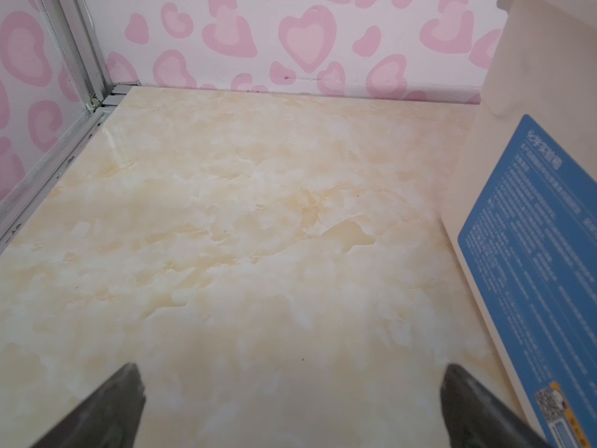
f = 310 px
<question>How far is the spot at pixel (554, 105) from me, looking through this camera?</question>
<answer>14.6 cm.</answer>
<question>I'm trying to figure out how much farther back the spot at pixel (428, 64) is than the spot at pixel (362, 265). Any idea?</question>
<answer>17.3 cm.</answer>
<question>Which is the more faraway one, the spot at pixel (16, 269) or the spot at pixel (568, 2)?</question>
<answer>The spot at pixel (16, 269).</answer>
<question>I need to know if the spot at pixel (197, 333) is closer than 12 cm to the camera. Yes or no?</question>
<answer>No.</answer>
<question>Estimate depth: the spot at pixel (330, 402).</question>
<answer>18.1 cm.</answer>
<question>Any idea how far the spot at pixel (554, 105) is from the spot at pixel (16, 269)?</question>
<answer>34.0 cm.</answer>
<question>Next, the distance between the spot at pixel (362, 265) and the spot at pixel (568, 2).</question>
<answer>17.2 cm.</answer>
